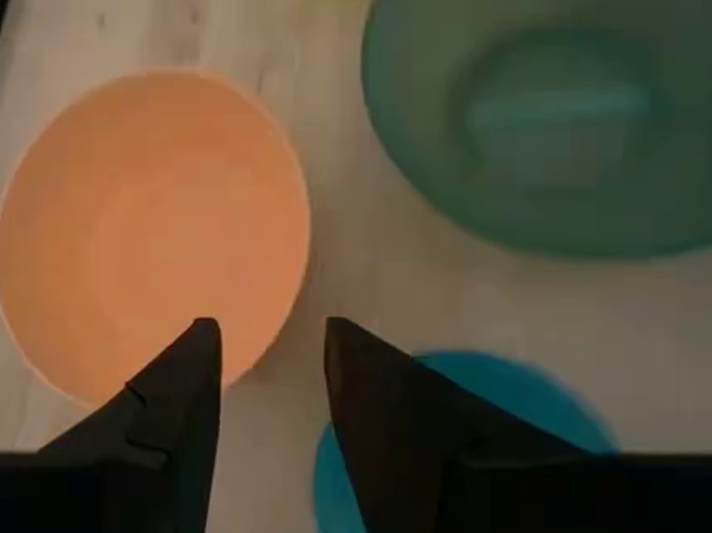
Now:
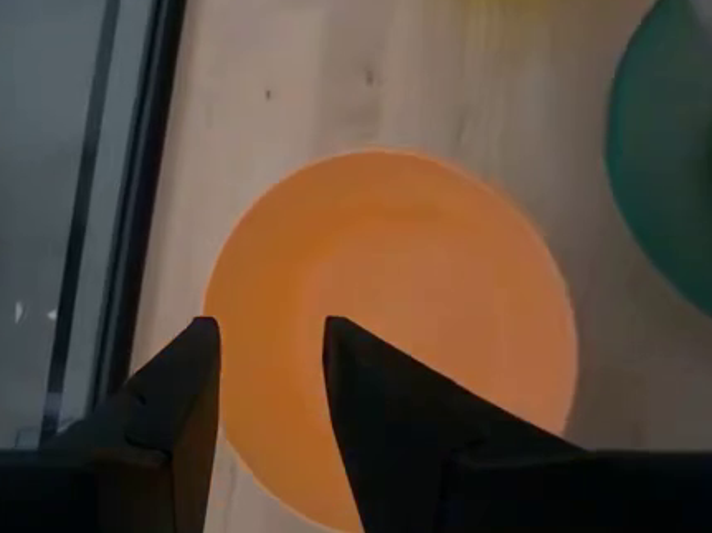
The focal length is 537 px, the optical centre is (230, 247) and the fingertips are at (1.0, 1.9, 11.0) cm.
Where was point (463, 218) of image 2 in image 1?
[250, 148]
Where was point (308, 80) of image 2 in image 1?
[139, 12]
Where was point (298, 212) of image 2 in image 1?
[107, 130]
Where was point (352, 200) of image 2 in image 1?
[159, 124]
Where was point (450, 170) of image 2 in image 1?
[246, 101]
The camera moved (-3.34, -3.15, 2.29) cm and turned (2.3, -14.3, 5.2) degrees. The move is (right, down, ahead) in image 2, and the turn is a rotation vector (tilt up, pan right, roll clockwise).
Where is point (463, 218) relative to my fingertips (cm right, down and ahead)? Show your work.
Same point in image 1: (250, 148)
Lens distortion: small
With the camera's turn undone = (250, 148) rotated by (-2.3, 14.3, -5.2) degrees = (379, 159)
Disparity in x = 379 − 463 = -84 px
Pixels from centre = 379 − 230 = 149 px
Depth = (focal length × move right − pixels from centre × move ahead) / disparity = (537 × (-3.34) − 149 × 2.29) / (-84) = (-1793.58 − 341.21) / (-84) = -2134.79 / (-84) = 25.4 cm
Right of the camera = (x − centre x) × depth / focal length = (463 − 230) × 25.4 / 537 = 11.0 cm
Down from the camera = (y − centre y) × depth / focal length = (218 − 247) × 25.4 / 537 = -1.4 cm
Offset = (right, down, depth) − fingertips = (11.0, -1.4, 25.4) − (1.0, 1.9, 11.0) = (10.0, -3.3, 14.4) cm
Would closing now pinch that exact spot? no
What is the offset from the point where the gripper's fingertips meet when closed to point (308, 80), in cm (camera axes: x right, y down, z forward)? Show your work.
Same point in image 1: (139, 12)
Lens distortion: small
With the camera's turn undone = (139, 12) rotated by (-2.3, 14.3, -5.2) degrees = (255, 44)
Disparity in x = 255 − 308 = -53 px
Pixels from centre = 255 − 230 = 25 px
Depth = (focal length × move right − pixels from centre × move ahead) / disparity = (537 × (-3.34) − 25 × 2.29) / (-53) = (-1793.58 − 57.25) / (-53) = -1850.83 / (-53) = 34.9 cm
Right of the camera = (x − centre x) × depth / focal length = (308 − 230) × 34.9 / 537 = 5.1 cm
Down from the camera = (y − centre y) × depth / focal length = (80 − 247) × 34.9 / 537 = -10.9 cm
Offset = (right, down, depth) − fingertips = (5.1, -10.9, 34.9) − (1.0, 1.9, 11.0) = (4.1, -12.8, 23.9) cm
Would closing now pinch that exact spot? no
